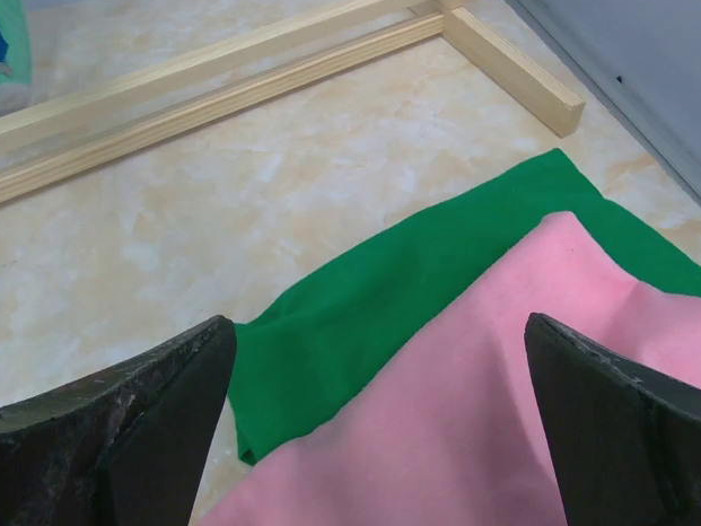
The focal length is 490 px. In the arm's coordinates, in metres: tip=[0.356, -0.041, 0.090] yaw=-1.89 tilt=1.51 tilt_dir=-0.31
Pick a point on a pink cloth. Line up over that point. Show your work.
Pink cloth: at (490, 379)
Spot straight below the gripper: (387, 377)
Error right in the picture ≈ 0.037 m
Error up in the picture ≈ -0.005 m
Picture right, in the arm's axes = (cos(yaw), sin(yaw)) = (cos(-1.89), sin(-1.89)) = (-0.314, -0.949)
Picture up, in the arm's axes = (-sin(yaw), cos(yaw)) = (0.949, -0.314)
Move = error right × picture right + error up × picture up = 0.037 × (-0.314, -0.949) + (-0.005) × (0.949, -0.314) = (-0.016, -0.034) m
Goal = tip + move = (0.356, -0.041) + (-0.016, -0.034) = (0.340, -0.075) m
Distance to move = √((-0.016)² + (-0.034)²) = 0.038 m
Lined up already (within 0.02 m)? 0.038 ≥ 0.02, so no
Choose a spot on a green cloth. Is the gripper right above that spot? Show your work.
Green cloth: at (411, 278)
Spot straight below the gripper: (387, 377)
Error right in the picture ≈ 0.011 m
Error up in the picture ≈ 0.053 m
Picture right, in the arm's axes = (cos(yaw), sin(yaw)) = (cos(-1.89), sin(-1.89)) = (-0.314, -0.949)
Picture up, in the arm's axes = (-sin(yaw), cos(yaw)) = (0.949, -0.314)
Move = error right × picture right + error up × picture up = 0.011 × (-0.314, -0.949) + 0.053 × (0.949, -0.314) = (0.047, -0.027) m
Goal = tip + move = (0.356, -0.041) + (0.047, -0.027) = (0.403, -0.068) m
Distance to move = √(0.047² + (-0.027)²) = 0.054 m
Lined up (within 0.02 m)? 0.054 ≥ 0.02, so no
